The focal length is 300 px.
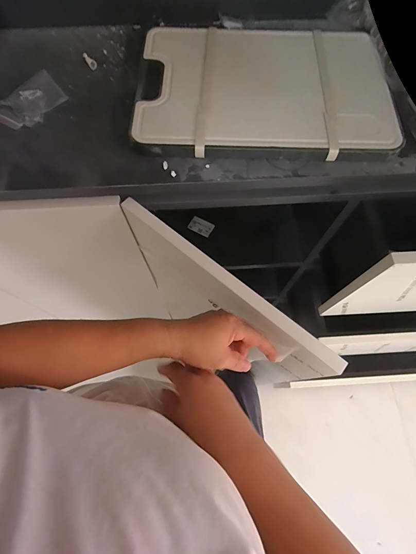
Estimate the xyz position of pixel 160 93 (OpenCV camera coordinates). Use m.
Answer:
(-0.067, -0.258, 0.418)

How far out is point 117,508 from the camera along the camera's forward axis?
15.6 centimetres

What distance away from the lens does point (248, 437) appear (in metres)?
0.281

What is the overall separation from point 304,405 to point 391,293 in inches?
36.10

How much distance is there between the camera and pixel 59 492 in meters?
0.156

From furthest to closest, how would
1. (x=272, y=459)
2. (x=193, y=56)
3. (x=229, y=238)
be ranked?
(x=229, y=238), (x=193, y=56), (x=272, y=459)

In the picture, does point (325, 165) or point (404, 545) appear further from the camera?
point (404, 545)

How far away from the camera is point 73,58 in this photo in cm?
46.7

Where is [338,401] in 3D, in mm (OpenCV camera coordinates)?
(533, 508, 1216)

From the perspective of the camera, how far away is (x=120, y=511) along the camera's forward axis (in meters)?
0.155

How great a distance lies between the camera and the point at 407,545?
101.3cm

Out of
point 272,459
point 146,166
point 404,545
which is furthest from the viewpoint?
point 404,545

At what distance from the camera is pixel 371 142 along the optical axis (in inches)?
15.23

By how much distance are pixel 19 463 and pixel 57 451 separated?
2.0 centimetres

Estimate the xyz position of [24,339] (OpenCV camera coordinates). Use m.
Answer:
(-0.180, 0.061, 0.292)

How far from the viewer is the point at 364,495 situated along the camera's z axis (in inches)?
43.58

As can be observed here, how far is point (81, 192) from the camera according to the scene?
0.394m

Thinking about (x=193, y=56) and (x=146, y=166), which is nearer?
(x=146, y=166)

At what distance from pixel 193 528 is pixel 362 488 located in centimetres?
129.6

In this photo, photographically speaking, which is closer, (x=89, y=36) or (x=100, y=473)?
(x=100, y=473)

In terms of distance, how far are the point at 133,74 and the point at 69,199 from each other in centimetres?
21.2

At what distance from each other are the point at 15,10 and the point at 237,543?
0.852 m

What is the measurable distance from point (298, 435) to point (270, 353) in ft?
3.169
